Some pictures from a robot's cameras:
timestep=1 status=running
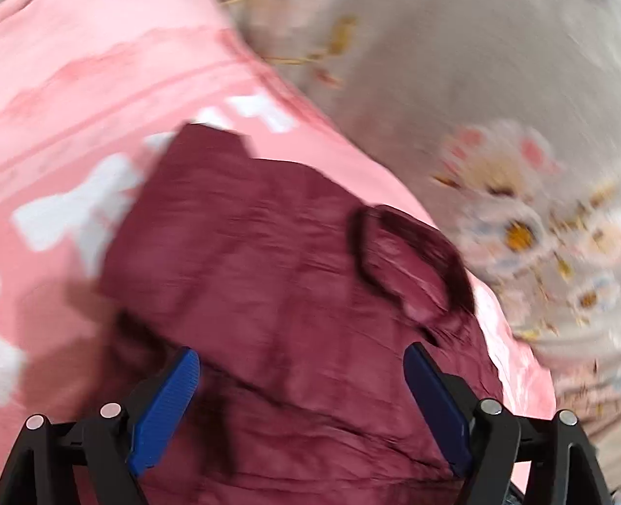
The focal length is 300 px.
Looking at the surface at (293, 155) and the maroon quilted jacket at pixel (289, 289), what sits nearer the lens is the maroon quilted jacket at pixel (289, 289).
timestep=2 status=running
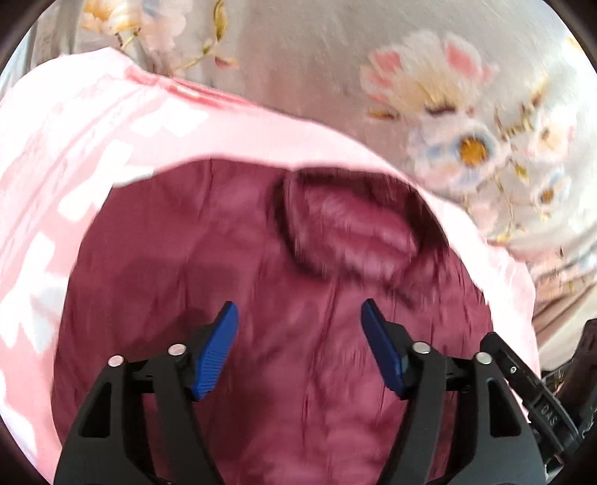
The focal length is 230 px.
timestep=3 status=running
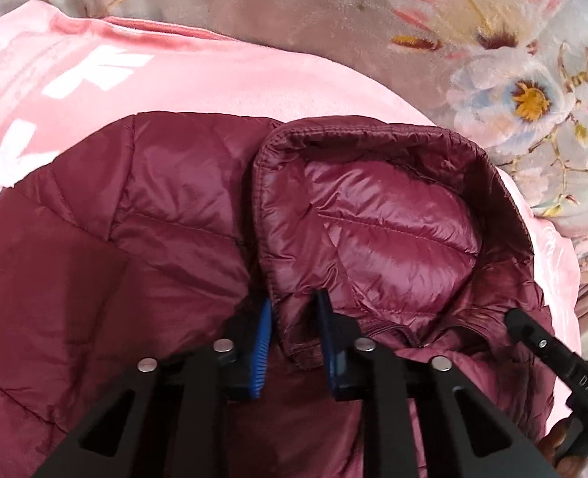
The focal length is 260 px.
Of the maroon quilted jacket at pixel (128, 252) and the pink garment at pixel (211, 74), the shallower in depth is the maroon quilted jacket.
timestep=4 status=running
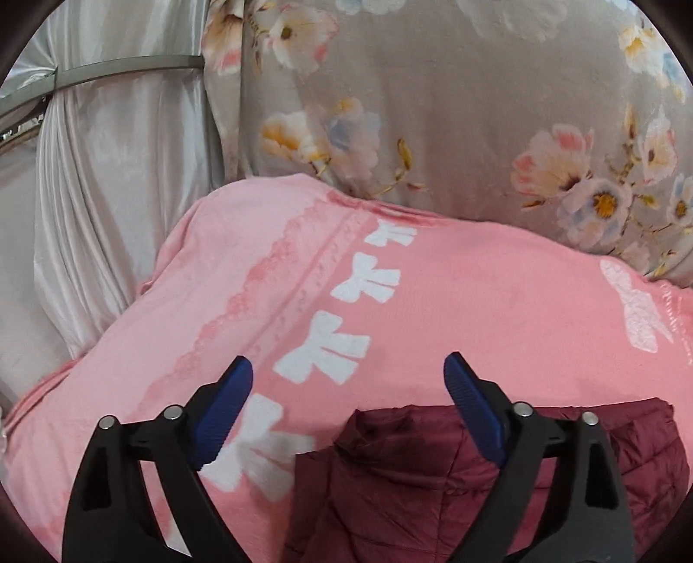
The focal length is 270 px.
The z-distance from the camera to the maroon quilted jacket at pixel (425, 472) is 7 inches.
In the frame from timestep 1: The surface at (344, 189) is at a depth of 14 inches.
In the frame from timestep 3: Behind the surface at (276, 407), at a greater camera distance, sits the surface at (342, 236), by 2 inches.
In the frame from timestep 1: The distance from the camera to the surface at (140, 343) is 6 inches.
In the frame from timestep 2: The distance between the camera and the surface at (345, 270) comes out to 9 inches.
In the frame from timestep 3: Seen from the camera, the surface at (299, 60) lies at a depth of 9 inches.
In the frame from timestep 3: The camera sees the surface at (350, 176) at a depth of 6 inches.
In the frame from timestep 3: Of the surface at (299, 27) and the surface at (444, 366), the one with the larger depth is the surface at (299, 27).
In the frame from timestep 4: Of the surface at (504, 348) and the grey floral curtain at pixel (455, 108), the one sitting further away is the grey floral curtain at pixel (455, 108).
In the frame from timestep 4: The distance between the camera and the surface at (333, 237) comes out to 20 inches.
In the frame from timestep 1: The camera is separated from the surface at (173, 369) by 3 inches.
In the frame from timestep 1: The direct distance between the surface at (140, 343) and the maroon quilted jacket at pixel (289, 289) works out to 5 inches.
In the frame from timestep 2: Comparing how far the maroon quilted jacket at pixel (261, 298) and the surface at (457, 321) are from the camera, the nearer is the maroon quilted jacket at pixel (261, 298).
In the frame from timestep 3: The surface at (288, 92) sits 7 inches from the camera.
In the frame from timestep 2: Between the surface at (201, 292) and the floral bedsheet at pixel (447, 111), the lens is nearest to the surface at (201, 292).
